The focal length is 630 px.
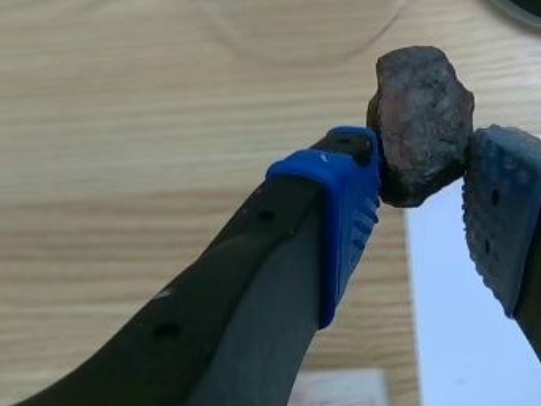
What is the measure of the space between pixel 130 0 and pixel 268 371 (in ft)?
0.624

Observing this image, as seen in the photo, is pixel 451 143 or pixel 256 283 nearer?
pixel 256 283

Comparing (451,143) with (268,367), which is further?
(451,143)

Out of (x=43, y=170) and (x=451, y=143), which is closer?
(x=451, y=143)

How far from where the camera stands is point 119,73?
245mm

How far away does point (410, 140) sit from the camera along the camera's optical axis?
12.6 centimetres

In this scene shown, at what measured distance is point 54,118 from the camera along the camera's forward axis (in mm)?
249

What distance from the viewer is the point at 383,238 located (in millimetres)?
220

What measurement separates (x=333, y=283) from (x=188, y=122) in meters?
0.132

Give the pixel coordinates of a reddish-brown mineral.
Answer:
(421,126)

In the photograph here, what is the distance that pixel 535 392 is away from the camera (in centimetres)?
20.5

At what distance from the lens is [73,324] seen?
241 millimetres

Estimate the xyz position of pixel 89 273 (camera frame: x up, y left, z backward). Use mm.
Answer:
(-25, 65, -241)

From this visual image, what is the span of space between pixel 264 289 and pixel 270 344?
0.036 ft

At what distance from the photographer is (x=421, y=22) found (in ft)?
0.733

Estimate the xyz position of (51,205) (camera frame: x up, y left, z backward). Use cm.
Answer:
(0.0, 8.1, -24.6)

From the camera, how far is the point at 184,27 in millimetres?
242

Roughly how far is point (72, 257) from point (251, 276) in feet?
0.556
